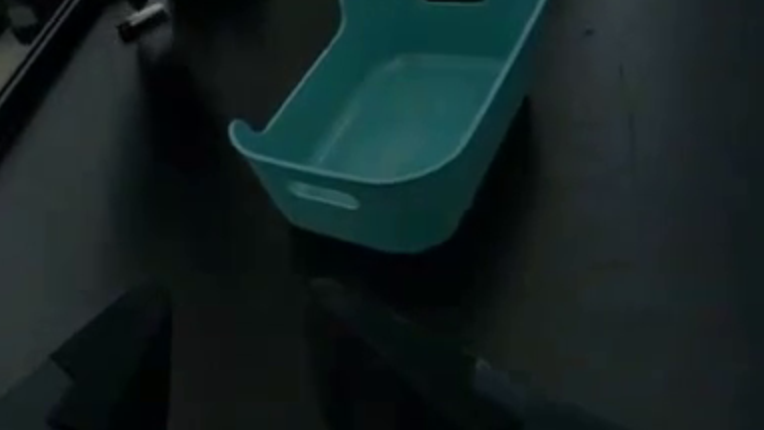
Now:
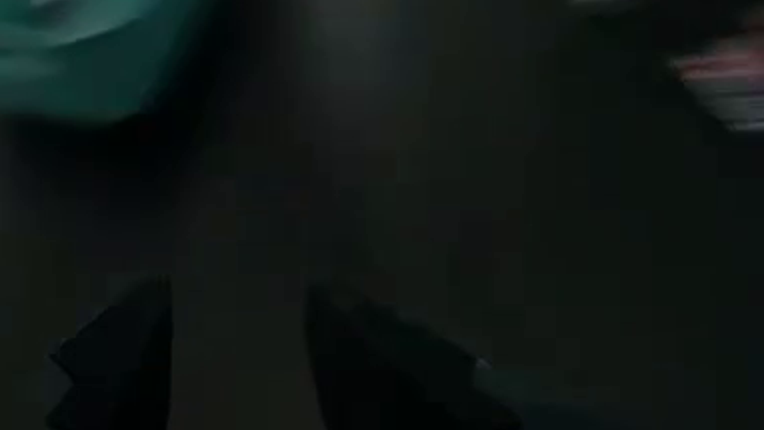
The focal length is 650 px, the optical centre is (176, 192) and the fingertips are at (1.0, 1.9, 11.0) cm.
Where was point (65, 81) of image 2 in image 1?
[378, 213]
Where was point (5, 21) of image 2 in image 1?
[307, 144]
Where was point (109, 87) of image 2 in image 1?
[420, 221]
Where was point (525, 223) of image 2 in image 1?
out of view
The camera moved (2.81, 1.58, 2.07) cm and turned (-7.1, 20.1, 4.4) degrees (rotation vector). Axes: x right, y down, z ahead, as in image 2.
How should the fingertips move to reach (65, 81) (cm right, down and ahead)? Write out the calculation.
In image 1: (378, 213)
Lens distortion: small
With the camera's turn undone = (378, 213) rotated by (7.1, -20.1, -4.4) degrees = (142, 126)
Shift in x = 142 - 65 = 77 px
Pixels from centre = 142 - 176 = -34 px
Depth = (focal length × move right - pixels from centre × move ahead) / shift = (650 × 2.81 - (-34) × 2.07) / 77 = (1826.5 - (-70.38)) / 77 = 1896.88 / 77 = 24.6 cm
Right of the camera = (x - centre x) × depth / focal length = (65 - 176) × 24.6 / 650 = -4.2 cm
Down from the camera = (y - centre y) × depth / focal length = (81 - 192) × 24.6 / 650 = -4.2 cm
Offset = (right, down, depth) - fingertips = (-4.2, -4.2, 24.6) - (1.0, 1.9, 11.0) = (-5.2, -6.1, 13.6) cm
Between the fingers? no
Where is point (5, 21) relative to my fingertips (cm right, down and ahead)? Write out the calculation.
In image 1: (307, 144)
Lens distortion: small
With the camera's turn undone = (307, 144) rotated by (7.1, -20.1, -4.4) degrees = (69, 61)
Shift in x = 69 - 5 = 64 px
Pixels from centre = 69 - 176 = -107 px
Depth = (focal length × move right - pixels from centre × move ahead) / shift = (650 × 2.81 - (-107) × 2.07) / 64 = (1826.5 - (-221.49)) / 64 = 2047.99 / 64 = 32.0 cm
Right of the camera = (x - centre x) × depth / focal length = (5 - 176) × 32.0 / 650 = -8.4 cm
Down from the camera = (y - centre y) × depth / focal length = (21 - 192) × 32.0 / 650 = -8.4 cm
Offset = (right, down, depth) - fingertips = (-8.4, -8.4, 32.0) - (1.0, 1.9, 11.0) = (-9.4, -10.3, 21.0) cm
Between the fingers? no
